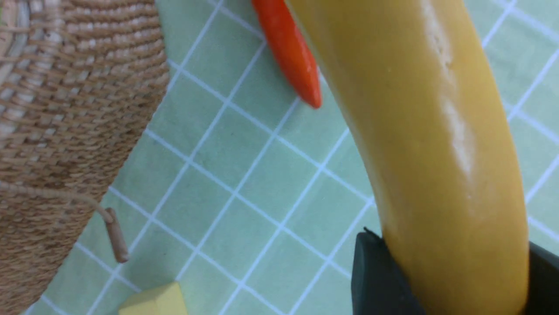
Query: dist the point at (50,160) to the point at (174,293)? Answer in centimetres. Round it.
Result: Roughly 12 cm.
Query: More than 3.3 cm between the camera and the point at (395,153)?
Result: Yes.
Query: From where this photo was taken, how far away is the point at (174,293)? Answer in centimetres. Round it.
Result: Roughly 26 cm.
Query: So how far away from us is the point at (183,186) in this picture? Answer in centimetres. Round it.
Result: Roughly 27 cm.
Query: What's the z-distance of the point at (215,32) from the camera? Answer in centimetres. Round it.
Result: Roughly 27 cm.
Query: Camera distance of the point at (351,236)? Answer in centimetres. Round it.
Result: Roughly 26 cm.
